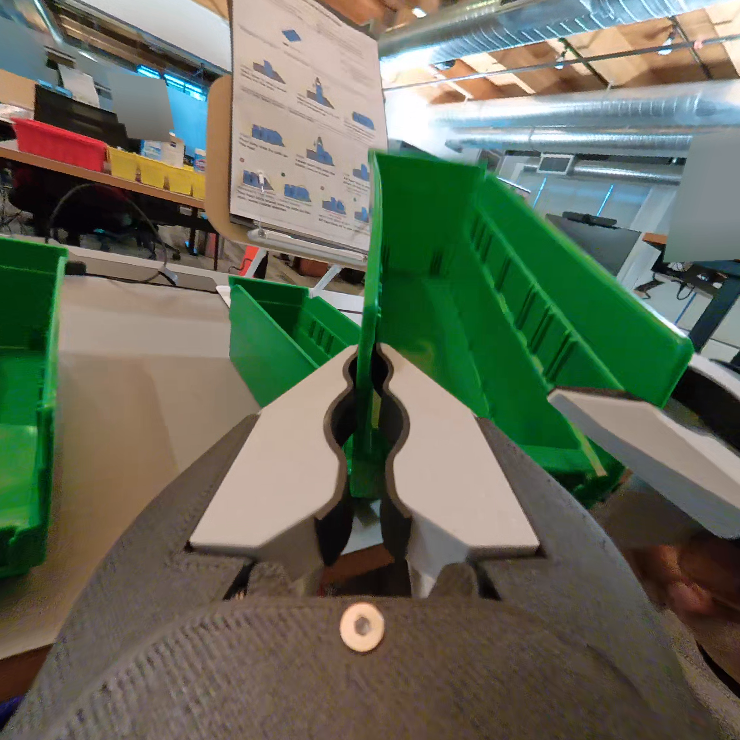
Q: distance from camera to the point at (233, 523)?
A: 22.8cm
B: 6.7cm
C: 12.4cm
A: B: 6.7cm
Q: Report the depth value at the point at (283, 540).
A: 6.5cm
B: 1.5cm
C: 3.2cm
A: A: 6.5cm
Q: What's the depth of the point at (0, 643) in this frame?
A: 8.1cm
B: 30.1cm
C: 15.6cm
A: C: 15.6cm
Q: Depth estimate for the point at (343, 9), please.
A: 890.9cm
B: 481.4cm
A: B: 481.4cm
Q: What is the depth value of the point at (264, 464)?
A: 7.9cm
B: 15.1cm
A: A: 7.9cm
